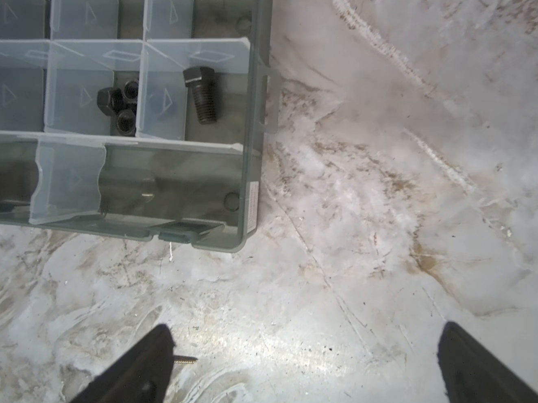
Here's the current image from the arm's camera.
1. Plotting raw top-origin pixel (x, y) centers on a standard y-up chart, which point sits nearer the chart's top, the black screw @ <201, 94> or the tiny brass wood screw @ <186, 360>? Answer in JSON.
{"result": "the tiny brass wood screw"}
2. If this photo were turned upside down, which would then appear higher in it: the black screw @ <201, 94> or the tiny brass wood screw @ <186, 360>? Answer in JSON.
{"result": "the tiny brass wood screw"}
